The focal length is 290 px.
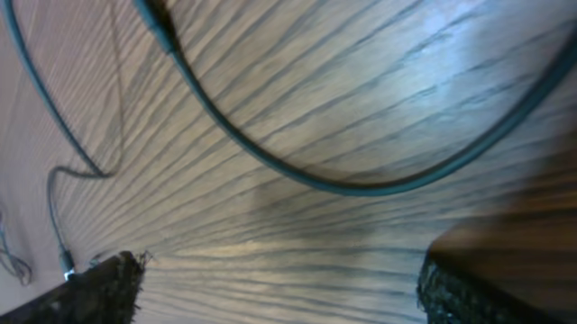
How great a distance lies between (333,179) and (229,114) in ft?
0.179

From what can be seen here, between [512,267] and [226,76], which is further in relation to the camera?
[226,76]

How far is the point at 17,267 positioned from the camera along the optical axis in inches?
27.12

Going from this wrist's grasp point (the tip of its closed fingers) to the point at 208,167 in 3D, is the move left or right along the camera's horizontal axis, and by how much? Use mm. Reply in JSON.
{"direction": "left", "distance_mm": 39}

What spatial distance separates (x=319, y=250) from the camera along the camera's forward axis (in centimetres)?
12.0

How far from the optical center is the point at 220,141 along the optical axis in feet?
0.451

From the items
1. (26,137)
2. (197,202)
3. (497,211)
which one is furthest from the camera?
(26,137)

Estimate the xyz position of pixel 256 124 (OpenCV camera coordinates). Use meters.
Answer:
(-0.012, -0.015, 0.121)

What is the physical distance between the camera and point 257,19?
107mm

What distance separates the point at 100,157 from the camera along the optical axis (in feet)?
0.738

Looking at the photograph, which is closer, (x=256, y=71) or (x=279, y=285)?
(x=256, y=71)

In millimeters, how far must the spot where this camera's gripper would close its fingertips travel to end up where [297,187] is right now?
33

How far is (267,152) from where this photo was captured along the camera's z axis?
4.79 inches

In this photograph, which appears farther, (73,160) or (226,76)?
(73,160)

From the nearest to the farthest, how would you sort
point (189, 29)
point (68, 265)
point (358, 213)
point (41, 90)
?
point (358, 213), point (189, 29), point (41, 90), point (68, 265)

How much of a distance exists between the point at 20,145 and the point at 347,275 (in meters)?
0.437

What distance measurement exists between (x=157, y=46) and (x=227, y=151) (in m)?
0.066

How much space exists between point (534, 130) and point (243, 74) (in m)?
0.095

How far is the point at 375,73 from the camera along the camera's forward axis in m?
0.088

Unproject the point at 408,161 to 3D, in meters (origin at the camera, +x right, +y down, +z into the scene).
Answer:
(0.037, 0.000, 0.089)

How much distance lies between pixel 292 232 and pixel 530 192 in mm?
82

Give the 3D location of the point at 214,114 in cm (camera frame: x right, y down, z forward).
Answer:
(-3.3, -2.1, 13.3)

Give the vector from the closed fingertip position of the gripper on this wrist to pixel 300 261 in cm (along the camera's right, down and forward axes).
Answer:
(0.7, 0.9, 3.3)

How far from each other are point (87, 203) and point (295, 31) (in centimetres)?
27.1

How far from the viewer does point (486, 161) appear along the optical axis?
77mm

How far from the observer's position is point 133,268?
0.087 meters

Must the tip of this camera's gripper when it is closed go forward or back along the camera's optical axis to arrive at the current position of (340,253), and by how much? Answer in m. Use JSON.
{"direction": "forward", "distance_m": 0.019}
